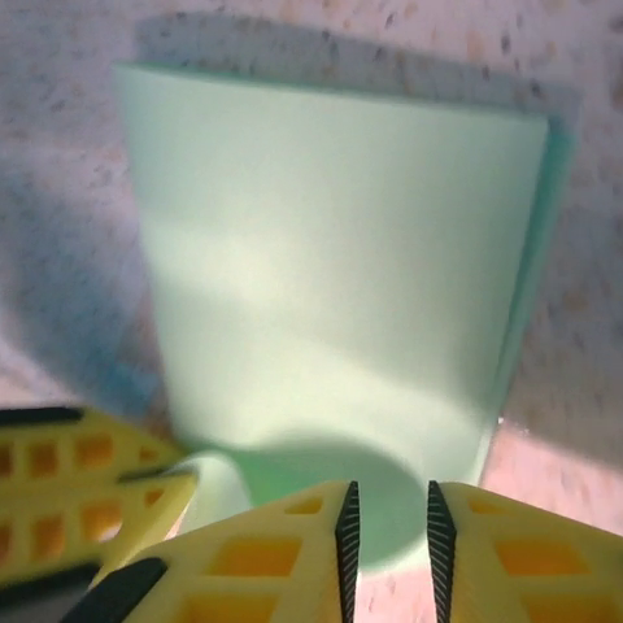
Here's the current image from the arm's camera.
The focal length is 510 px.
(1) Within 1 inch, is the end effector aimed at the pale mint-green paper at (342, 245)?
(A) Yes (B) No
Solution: B
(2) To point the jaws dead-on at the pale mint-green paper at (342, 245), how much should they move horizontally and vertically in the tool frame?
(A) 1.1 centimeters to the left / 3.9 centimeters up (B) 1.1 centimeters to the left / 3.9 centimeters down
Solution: A
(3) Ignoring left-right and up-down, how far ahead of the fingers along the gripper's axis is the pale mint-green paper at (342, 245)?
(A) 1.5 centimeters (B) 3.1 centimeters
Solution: B
